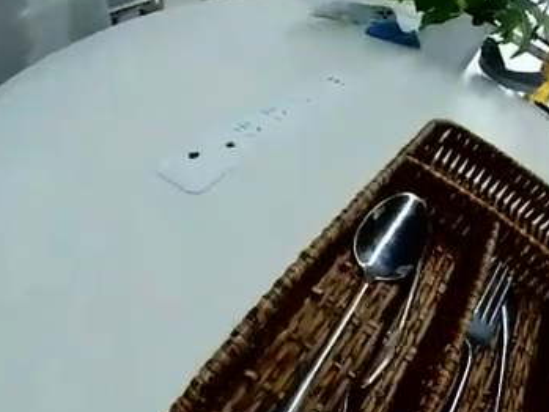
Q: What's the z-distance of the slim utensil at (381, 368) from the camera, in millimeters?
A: 161 millimeters
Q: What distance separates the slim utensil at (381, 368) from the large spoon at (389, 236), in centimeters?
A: 8.6 centimeters
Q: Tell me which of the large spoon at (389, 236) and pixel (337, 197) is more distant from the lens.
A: pixel (337, 197)
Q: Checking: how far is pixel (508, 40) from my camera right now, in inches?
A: 19.6 inches
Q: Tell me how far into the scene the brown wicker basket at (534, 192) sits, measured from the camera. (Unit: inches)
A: 9.6 inches
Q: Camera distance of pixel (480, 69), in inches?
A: 24.0 inches
